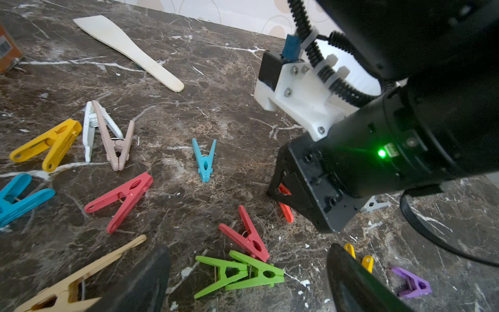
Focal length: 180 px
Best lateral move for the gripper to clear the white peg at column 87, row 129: right.
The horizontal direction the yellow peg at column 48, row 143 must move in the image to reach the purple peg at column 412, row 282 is right.
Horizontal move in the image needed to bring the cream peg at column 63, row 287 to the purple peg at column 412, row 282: right.
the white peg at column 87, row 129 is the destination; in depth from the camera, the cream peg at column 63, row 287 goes farther
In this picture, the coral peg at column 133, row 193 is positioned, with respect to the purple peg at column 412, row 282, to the left.
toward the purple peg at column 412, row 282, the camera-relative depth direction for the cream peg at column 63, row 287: farther
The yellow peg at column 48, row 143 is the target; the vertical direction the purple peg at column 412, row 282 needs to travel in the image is up.
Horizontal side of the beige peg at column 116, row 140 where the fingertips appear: right
